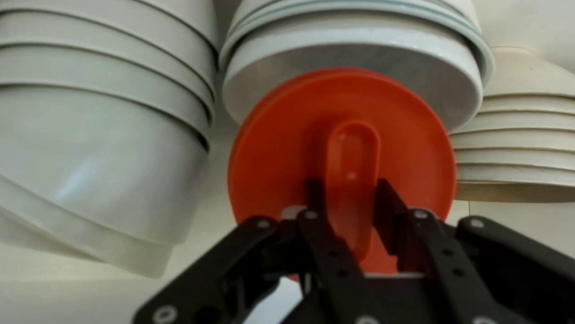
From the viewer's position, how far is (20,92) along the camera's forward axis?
153mm

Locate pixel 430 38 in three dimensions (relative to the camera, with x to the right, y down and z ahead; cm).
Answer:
(7.0, -6.2, 16.4)

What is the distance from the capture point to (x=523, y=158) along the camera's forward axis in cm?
26.3

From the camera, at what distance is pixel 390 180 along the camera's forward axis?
17.5 cm

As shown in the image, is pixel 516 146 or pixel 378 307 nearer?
pixel 378 307

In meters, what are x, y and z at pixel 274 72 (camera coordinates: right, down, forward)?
(-0.009, -0.056, 0.205)

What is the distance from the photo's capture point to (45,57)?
15.9cm

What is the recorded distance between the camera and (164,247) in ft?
0.621

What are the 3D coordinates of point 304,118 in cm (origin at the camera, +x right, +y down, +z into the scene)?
(0.8, -2.1, 15.7)

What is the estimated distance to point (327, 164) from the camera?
0.157 m

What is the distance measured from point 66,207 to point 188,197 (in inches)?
2.68

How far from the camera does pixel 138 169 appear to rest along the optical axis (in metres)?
0.169

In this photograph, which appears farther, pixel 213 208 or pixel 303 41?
pixel 213 208

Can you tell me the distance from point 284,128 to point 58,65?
11.3 centimetres

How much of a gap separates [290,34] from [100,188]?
11.9 cm

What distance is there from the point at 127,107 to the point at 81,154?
0.032 meters

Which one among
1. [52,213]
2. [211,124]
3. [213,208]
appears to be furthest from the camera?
[213,208]

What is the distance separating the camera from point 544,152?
26.2 cm

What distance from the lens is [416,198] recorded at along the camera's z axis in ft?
0.589

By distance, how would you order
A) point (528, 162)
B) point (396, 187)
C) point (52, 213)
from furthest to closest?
point (528, 162) → point (396, 187) → point (52, 213)

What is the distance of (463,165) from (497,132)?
0.122 ft

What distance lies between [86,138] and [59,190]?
0.026 metres

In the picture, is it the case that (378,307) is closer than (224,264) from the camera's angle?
Yes
